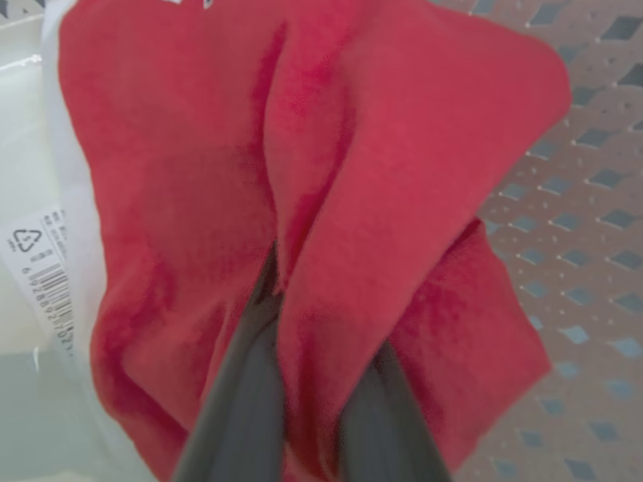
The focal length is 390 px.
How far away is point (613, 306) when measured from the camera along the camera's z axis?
10.6 cm

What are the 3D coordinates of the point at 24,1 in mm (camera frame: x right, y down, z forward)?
(-100, -80, 120)

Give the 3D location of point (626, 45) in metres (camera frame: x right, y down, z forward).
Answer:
(0.067, -0.043, 0.081)

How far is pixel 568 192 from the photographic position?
4.14 inches

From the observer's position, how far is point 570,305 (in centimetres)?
11.5

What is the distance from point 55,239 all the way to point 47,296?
0.022 m

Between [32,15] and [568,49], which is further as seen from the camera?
[32,15]

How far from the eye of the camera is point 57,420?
0.146m

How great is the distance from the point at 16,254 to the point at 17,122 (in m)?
0.050

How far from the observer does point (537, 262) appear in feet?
0.391

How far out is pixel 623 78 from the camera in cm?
8.5

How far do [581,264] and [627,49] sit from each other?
5.6cm

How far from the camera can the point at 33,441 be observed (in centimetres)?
14.3

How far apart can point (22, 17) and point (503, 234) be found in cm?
17.8

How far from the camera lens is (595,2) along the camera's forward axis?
8.1 cm

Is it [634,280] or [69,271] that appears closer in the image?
[634,280]

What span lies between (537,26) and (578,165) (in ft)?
0.121

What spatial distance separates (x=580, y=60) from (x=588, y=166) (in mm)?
27

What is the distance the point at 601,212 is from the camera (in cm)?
10.1

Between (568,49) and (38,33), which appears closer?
(568,49)

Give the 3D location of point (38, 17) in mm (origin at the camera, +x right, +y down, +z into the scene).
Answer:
(-99, -79, 127)
